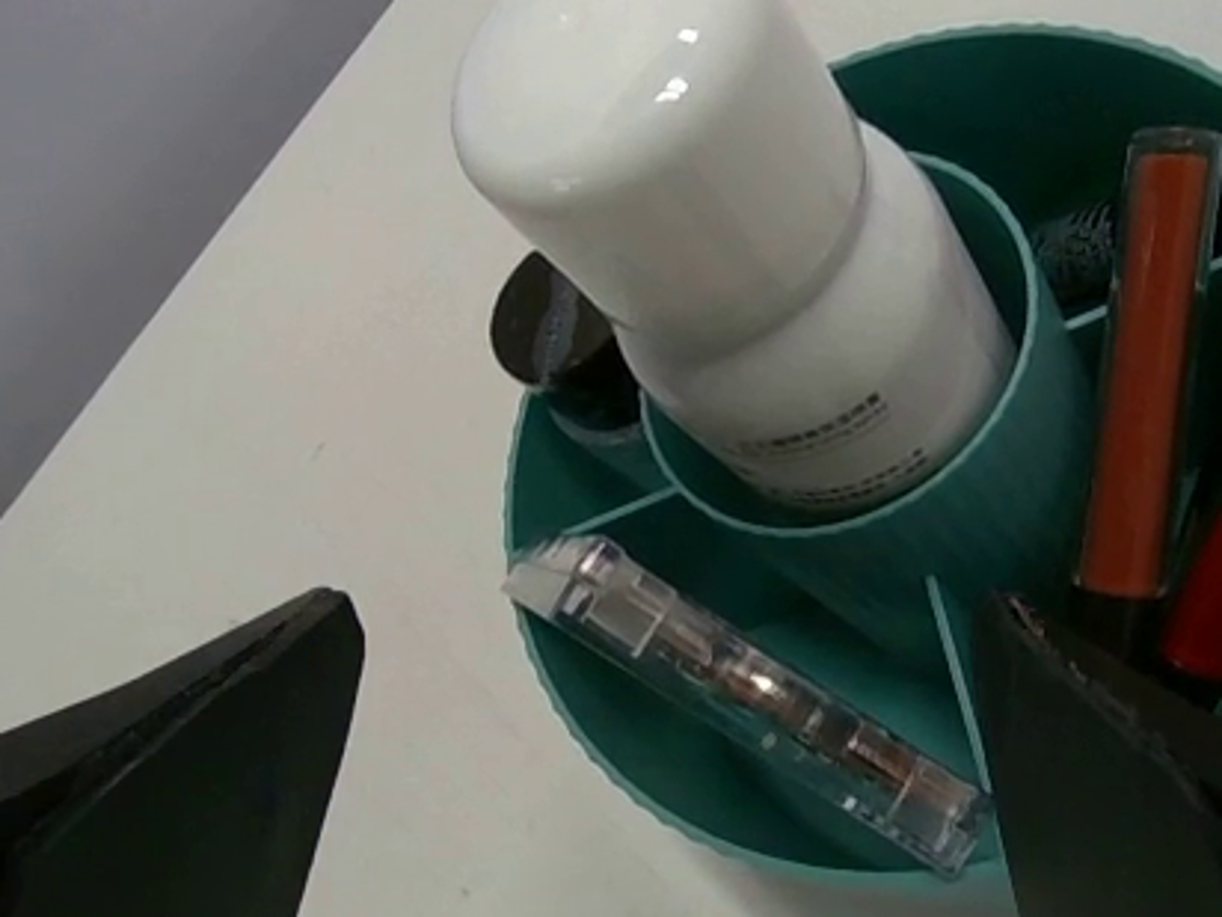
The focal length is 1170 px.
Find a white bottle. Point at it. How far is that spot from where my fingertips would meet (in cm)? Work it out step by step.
Where the fingertips would meet: pixel (663, 625), depth ≈ 14.9 cm
White bottle: pixel (656, 123), depth ≈ 10.5 cm
Ahead = object depth - fingertip depth = 10.5 - 14.9 = -4.4 cm
Right of the fingertips ≈ 0.1 cm
Down from the fingertips ≈ -5.0 cm
Total distance = √(ahead² + right² + down²) = √((-4.4)² + 0.1² + (-5.0)²) = 6.7 cm
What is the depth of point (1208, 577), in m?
0.167
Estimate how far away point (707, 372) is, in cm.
13.3
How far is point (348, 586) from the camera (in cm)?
36.5
